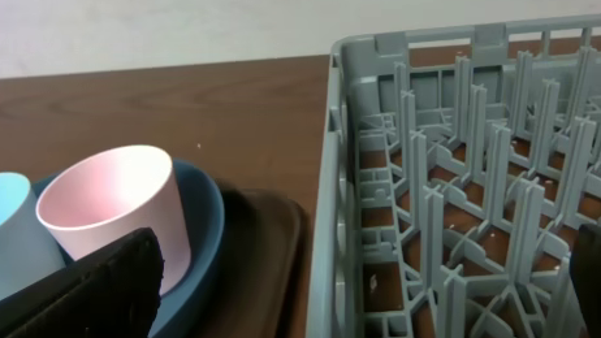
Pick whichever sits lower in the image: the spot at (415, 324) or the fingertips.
The spot at (415, 324)
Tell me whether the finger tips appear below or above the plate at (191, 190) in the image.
Below
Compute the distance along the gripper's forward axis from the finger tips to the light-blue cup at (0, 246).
10.4 centimeters
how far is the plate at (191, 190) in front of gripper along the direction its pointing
19.2 centimeters
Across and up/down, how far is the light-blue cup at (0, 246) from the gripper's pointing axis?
Left: 19.6 centimeters, then down: 9.3 centimeters
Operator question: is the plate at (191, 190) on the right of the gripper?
No
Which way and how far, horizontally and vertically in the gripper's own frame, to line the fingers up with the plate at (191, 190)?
Left: 12.6 centimeters, then down: 11.8 centimeters
